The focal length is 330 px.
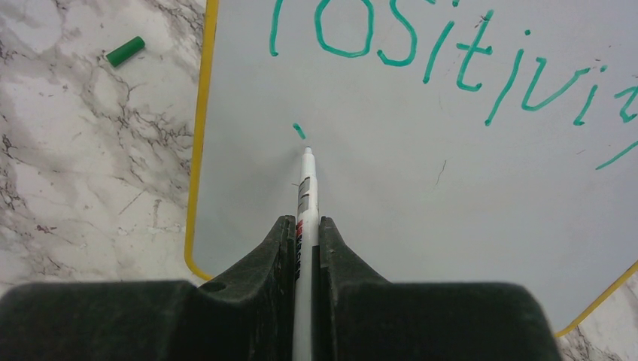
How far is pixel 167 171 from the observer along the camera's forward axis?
0.306 m

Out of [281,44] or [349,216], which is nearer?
[281,44]

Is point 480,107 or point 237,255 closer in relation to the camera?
point 480,107

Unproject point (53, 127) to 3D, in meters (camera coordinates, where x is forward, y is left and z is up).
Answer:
(0.295, 0.246, 0.051)

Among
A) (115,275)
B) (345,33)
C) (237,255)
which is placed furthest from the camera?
(115,275)

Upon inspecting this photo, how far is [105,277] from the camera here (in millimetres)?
265

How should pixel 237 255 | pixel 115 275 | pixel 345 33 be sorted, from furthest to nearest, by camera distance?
1. pixel 115 275
2. pixel 237 255
3. pixel 345 33

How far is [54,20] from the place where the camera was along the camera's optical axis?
1.085 ft

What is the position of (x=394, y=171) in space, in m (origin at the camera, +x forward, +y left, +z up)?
(0.211, -0.047, 0.008)

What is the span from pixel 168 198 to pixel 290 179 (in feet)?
0.486

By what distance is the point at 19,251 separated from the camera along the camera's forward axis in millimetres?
257

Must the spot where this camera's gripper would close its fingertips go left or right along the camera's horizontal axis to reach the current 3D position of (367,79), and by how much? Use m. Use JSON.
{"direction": "right", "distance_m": 0.031}

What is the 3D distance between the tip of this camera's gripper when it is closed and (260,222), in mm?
91

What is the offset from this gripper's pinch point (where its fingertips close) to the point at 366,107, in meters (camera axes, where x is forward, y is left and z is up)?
(0.041, -0.031, 0.063)

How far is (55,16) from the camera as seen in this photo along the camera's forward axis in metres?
0.333

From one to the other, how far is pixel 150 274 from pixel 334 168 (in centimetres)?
18.7

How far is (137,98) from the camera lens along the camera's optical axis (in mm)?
323

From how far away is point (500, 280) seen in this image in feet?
0.865

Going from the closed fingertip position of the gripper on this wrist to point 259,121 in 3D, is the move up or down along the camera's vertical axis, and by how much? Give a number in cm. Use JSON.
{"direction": "up", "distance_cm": 5.5}

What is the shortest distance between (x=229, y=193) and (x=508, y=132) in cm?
18.2

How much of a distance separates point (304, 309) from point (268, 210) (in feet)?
0.423

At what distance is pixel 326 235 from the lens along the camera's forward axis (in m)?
0.117

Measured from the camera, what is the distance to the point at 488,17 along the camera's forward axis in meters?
0.166

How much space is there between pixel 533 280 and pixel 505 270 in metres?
0.029

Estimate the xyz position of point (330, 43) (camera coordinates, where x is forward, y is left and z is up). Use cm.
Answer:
(17.2, -0.5, 7.4)

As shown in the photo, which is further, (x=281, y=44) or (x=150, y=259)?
(x=150, y=259)

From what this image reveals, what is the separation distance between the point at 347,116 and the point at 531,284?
213mm
